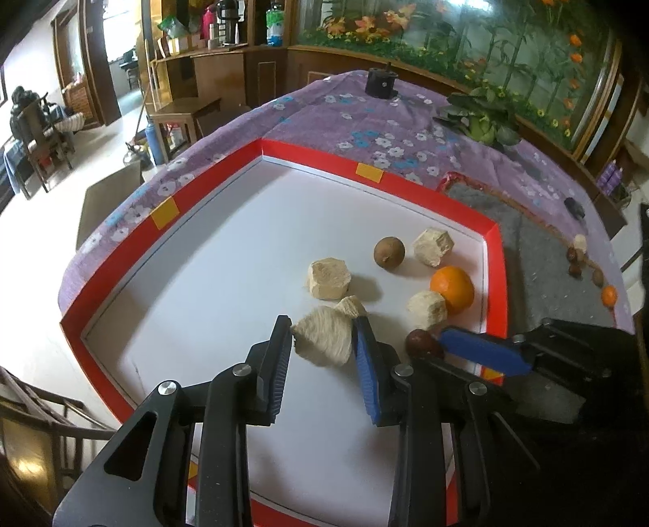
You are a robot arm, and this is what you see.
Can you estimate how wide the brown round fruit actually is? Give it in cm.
2

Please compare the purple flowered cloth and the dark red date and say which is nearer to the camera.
dark red date

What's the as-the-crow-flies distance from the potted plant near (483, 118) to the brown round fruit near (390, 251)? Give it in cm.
41

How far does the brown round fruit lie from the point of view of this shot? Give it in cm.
16

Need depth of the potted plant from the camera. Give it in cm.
33

